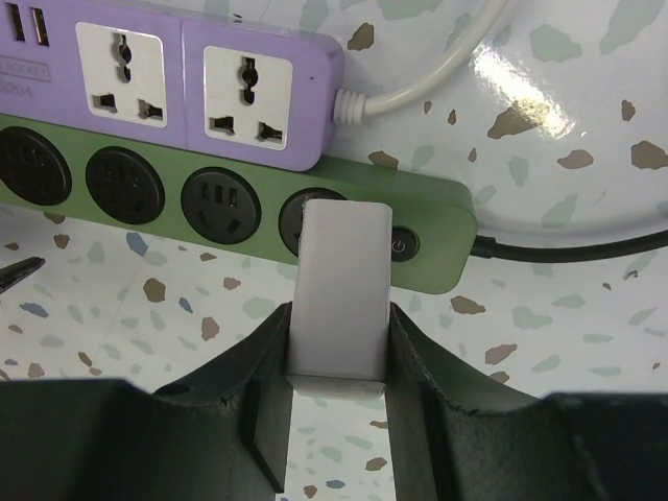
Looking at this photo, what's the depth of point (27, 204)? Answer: ~19.6 cm
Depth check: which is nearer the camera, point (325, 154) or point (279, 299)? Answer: point (325, 154)
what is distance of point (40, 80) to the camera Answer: ~16.2 cm
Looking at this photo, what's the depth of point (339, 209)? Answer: ~14.0 cm
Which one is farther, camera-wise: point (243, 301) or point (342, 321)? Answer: point (243, 301)
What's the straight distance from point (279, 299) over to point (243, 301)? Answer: ~2.3 cm
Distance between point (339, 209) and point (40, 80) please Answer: ~13.3 cm
